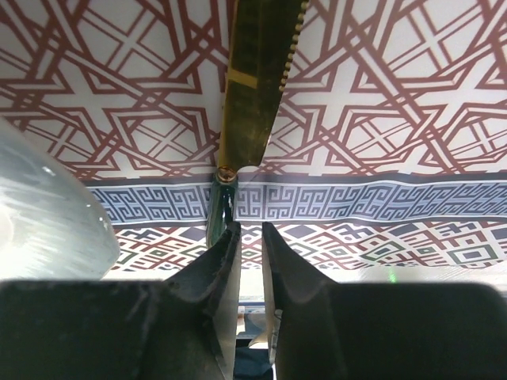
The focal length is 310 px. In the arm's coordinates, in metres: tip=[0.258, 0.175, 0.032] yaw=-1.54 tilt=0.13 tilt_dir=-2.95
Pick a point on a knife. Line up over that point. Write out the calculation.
Knife: pixel (266, 25)
Where the gripper would land: (251, 208)
Offset right in the picture: about 0.004 m
Offset up in the picture: about 0.096 m
Picture right, in the arm's axes = (cos(yaw), sin(yaw)) = (cos(-1.54), sin(-1.54)) = (0.031, -1.000)
Picture up, in the arm's axes = (-sin(yaw), cos(yaw)) = (1.000, 0.031)
Move = offset right * picture right + offset up * picture up = 0.004 * (0.031, -1.000) + 0.096 * (1.000, 0.031) = (0.096, -0.001) m
New position = tip + move = (0.258, 0.175) + (0.096, -0.001) = (0.354, 0.174) m
Length of the move = sqrt(0.096^2 + (-0.001)^2) = 0.096 m
Already lined up (within 0.02 m)? 0.096 >= 0.02, so no
